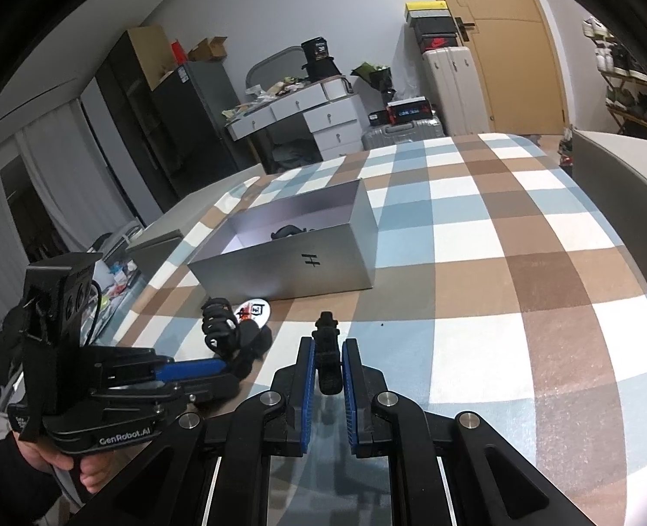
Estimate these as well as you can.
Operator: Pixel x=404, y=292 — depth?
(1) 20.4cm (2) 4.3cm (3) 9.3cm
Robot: (1)
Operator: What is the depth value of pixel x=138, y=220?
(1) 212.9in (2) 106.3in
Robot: (2)
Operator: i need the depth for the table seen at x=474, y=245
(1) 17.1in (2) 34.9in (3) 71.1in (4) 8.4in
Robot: (4)
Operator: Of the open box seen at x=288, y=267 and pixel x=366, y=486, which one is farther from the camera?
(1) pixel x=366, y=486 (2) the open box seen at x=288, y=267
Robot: (2)
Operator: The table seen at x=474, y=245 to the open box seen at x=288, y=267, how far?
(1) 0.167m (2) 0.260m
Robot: (1)
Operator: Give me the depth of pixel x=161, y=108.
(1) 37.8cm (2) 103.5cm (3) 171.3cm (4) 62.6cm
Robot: (3)
